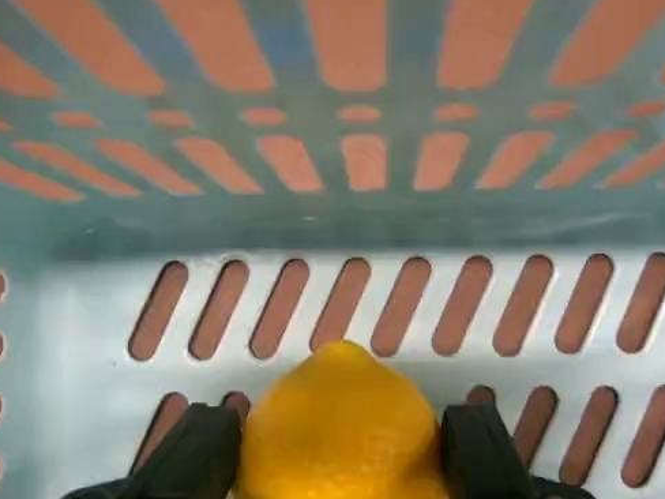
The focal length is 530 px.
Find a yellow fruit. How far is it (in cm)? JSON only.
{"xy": [339, 492], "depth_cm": 11.8}
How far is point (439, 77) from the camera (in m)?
0.093
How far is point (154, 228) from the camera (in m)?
0.189
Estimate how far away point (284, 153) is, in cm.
13.1
